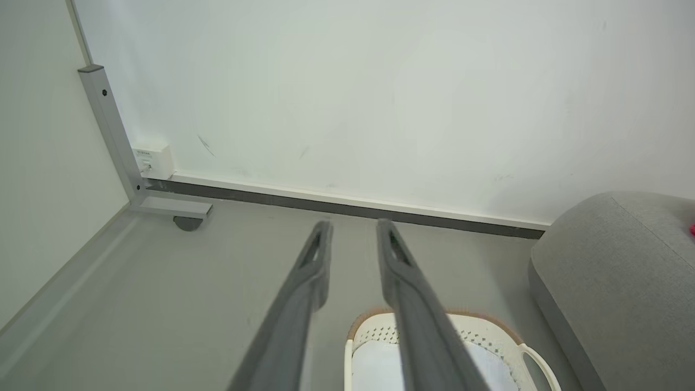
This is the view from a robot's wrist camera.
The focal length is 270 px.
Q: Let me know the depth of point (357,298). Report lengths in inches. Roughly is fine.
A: 24 inches
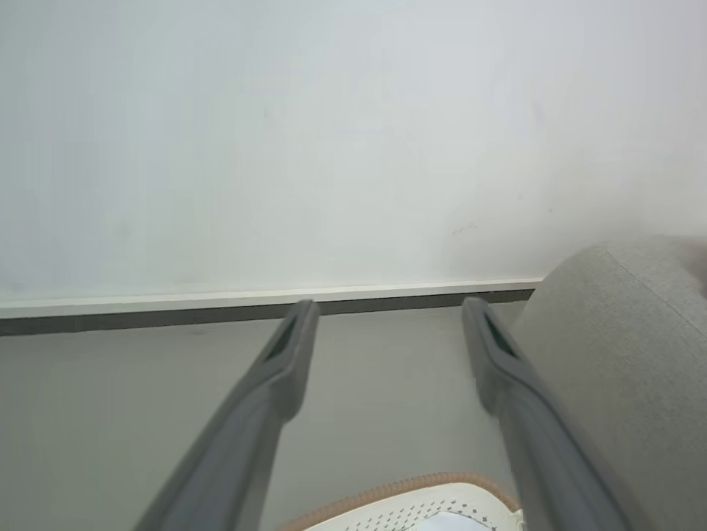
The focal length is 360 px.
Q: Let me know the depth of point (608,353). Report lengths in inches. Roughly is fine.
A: 17 inches
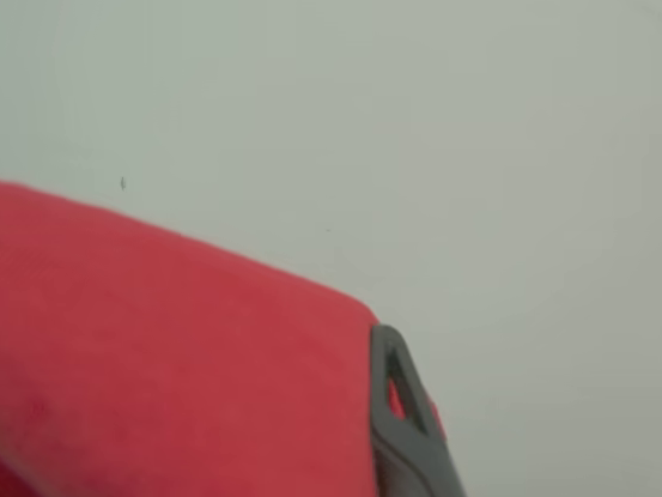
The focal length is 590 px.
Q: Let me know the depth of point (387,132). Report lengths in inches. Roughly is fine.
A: 18 inches
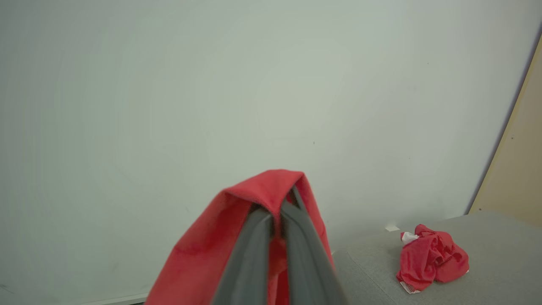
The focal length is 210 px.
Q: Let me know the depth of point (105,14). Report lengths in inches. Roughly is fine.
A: 17 inches
